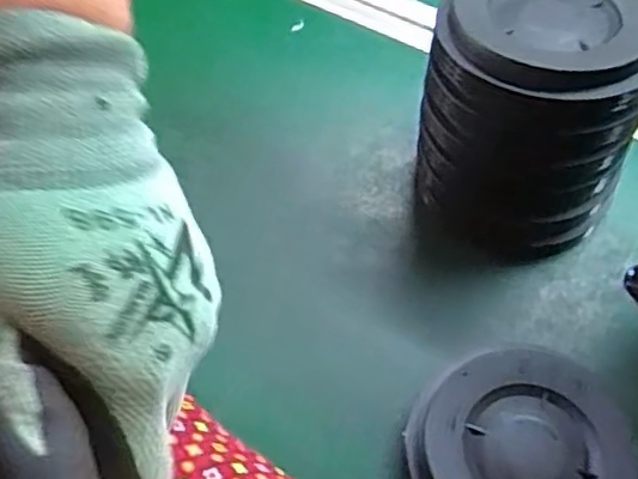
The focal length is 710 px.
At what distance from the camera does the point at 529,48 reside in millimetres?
379

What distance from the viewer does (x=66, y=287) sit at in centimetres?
16.7

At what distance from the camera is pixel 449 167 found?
43.8cm

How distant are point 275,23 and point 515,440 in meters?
0.361

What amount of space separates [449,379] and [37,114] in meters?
0.278

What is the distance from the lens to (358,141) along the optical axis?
1.667 feet

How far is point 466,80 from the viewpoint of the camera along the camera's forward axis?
0.390m

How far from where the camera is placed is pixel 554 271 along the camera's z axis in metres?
0.453

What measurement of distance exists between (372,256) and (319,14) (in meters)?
0.226

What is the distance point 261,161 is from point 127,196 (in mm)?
305

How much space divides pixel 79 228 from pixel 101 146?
0.089ft

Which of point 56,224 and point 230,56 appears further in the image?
point 230,56

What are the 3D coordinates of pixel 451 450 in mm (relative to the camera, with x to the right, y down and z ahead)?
(69, 110, 373)

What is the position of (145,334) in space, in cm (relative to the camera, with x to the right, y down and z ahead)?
(-4.5, 2.5, 18.0)

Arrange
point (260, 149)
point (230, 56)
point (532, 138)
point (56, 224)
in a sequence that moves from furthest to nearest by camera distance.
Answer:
1. point (230, 56)
2. point (260, 149)
3. point (532, 138)
4. point (56, 224)

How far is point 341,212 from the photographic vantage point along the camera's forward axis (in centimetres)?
47.7

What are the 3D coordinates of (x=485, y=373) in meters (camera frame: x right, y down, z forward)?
(0.091, 0.073, 0.393)

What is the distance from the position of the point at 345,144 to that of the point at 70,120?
0.334m

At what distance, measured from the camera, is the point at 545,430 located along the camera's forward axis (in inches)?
15.07

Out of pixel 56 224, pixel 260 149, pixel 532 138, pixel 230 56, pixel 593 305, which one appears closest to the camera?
pixel 56 224

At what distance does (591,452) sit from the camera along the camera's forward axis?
376 millimetres

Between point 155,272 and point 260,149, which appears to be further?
point 260,149

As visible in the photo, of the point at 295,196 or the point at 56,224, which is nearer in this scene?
the point at 56,224
